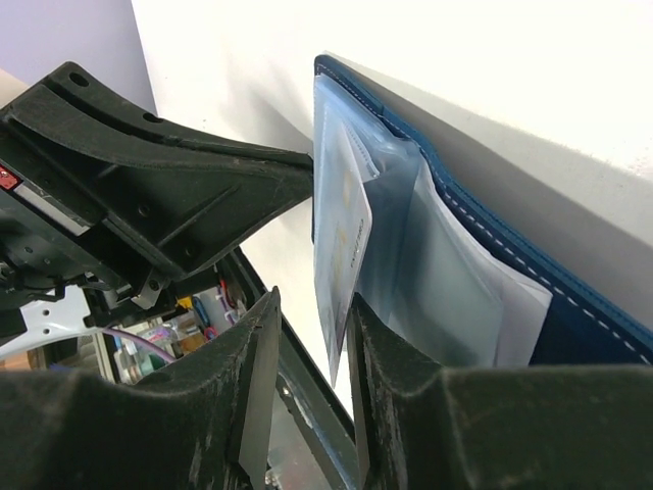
Relative to the jaws, the side-to-side position of the blue cover near (586, 331) is 6.2 cm to the right.
Seen from the camera, the blue cover near (586, 331) lies at a depth of 8.7 cm.
